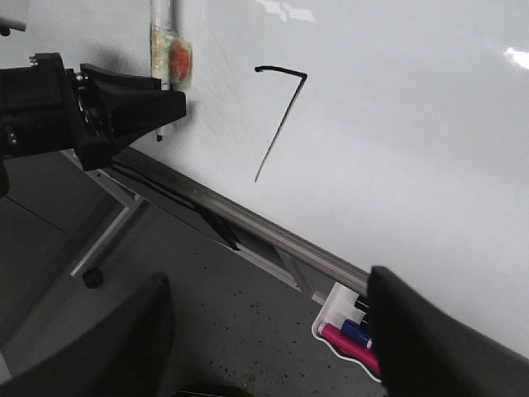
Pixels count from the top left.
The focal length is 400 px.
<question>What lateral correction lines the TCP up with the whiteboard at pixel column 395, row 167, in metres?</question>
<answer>Right by 0.085 m.</answer>
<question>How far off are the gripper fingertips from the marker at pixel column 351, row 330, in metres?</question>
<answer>0.352 m.</answer>
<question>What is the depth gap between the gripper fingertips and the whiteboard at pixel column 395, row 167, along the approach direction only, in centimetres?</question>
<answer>15.4 cm.</answer>
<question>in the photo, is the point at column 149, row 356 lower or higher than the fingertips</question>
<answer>Lower.</answer>
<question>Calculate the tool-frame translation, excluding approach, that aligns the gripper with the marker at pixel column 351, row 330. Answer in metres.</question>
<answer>Right by 0.093 m; down by 0.223 m.</answer>
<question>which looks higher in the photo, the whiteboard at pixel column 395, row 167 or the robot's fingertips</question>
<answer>The whiteboard at pixel column 395, row 167.</answer>
